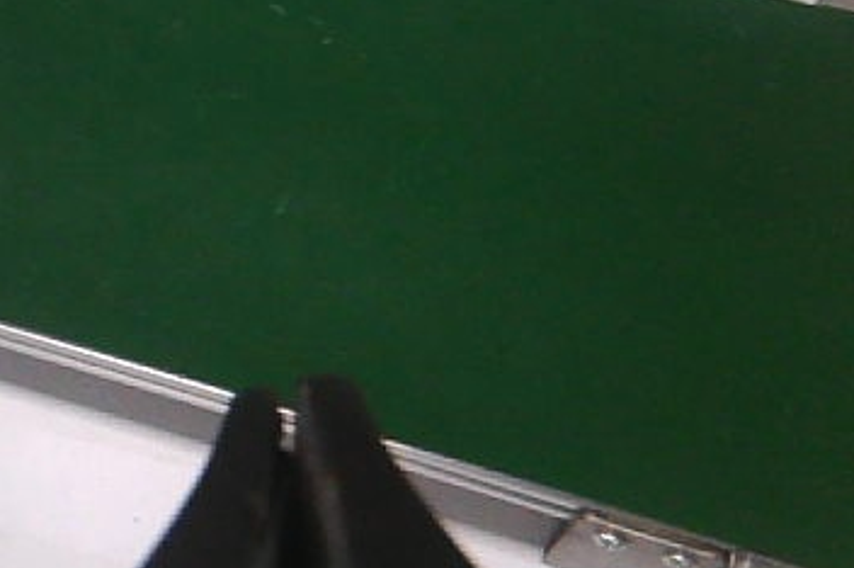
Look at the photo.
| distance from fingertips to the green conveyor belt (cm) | 19.6 |
